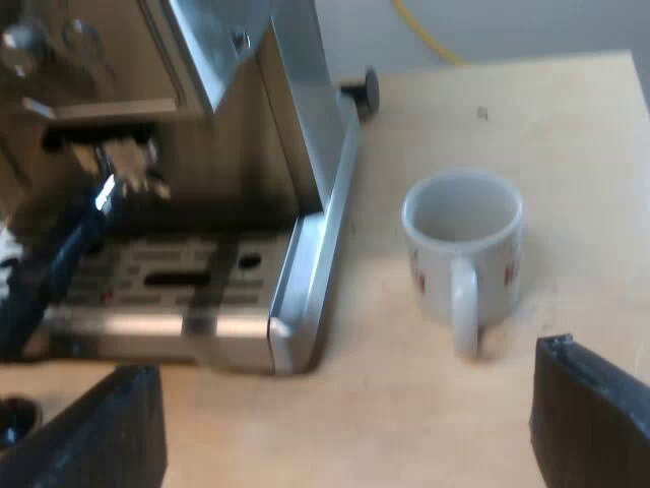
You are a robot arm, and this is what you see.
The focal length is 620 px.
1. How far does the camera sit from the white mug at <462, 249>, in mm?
~403 millimeters
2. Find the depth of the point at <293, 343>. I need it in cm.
~44.1 centimeters
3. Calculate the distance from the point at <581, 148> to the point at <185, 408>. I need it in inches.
~16.7 inches
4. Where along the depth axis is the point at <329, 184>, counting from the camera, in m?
~0.537 meters
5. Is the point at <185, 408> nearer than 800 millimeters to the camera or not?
yes
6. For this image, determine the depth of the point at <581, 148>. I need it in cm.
~59.1 centimeters
